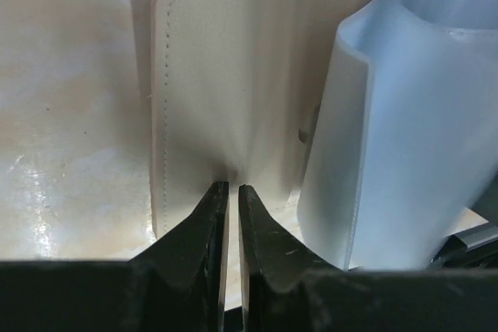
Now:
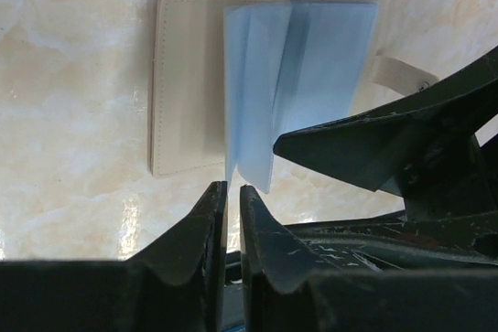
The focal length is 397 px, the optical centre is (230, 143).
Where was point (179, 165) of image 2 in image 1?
hidden
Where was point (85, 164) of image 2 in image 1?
[53, 241]
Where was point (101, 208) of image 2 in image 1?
hidden
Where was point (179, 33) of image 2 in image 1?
[196, 45]
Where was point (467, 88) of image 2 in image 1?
moved
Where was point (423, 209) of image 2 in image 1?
moved
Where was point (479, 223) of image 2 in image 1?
moved
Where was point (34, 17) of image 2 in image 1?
out of view
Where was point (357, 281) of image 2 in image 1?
on the gripper
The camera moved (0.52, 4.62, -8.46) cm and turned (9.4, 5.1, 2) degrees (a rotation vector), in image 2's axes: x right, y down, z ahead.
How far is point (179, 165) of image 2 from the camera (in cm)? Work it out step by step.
Same point in image 1: hidden, so can't triangulate
Depth ≈ 23.8 cm
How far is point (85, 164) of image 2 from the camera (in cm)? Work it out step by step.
Same point in image 1: (53, 241)
Lens distortion: small
Corrected for the turn = (53, 241) rotated by (-9.4, -5.1, -2) degrees = (2, 328)
Shift in y = 328 - 164 = 164 px
Pixels from centre = 328 - 143 = 185 px
Depth = (focal length · move down - pixels from centre · move ahead) / shift = (397 · 4.62 - 185 · (-8.46)) / 164 = (1834.14 - (-1565.1)) / 164 = 3399.24 / 164 = 20.7 cm
